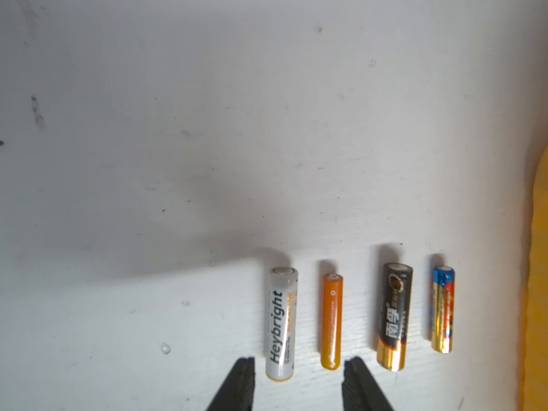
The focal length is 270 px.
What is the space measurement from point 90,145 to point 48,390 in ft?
0.350

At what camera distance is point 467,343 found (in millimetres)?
144

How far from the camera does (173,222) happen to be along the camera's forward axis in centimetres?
13.0

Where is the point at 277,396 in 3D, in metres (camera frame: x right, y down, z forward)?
(0.002, 0.094, 0.142)

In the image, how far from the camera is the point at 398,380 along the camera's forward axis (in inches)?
5.68

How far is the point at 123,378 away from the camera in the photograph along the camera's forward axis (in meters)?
0.136

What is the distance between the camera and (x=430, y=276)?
13.9 centimetres

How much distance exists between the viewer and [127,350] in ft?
0.441

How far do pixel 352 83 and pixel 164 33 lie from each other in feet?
0.273

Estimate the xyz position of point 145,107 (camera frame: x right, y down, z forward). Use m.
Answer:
(-0.054, -0.039, 0.124)

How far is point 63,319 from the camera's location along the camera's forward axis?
131 mm

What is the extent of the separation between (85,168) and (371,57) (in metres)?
0.135

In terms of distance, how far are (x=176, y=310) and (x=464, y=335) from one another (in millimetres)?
156

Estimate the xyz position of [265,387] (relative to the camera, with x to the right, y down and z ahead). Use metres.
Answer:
(-0.004, 0.088, 0.141)

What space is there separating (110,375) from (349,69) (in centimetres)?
17.4

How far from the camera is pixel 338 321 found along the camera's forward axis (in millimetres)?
130

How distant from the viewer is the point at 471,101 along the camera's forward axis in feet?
0.425

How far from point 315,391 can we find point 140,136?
0.145m
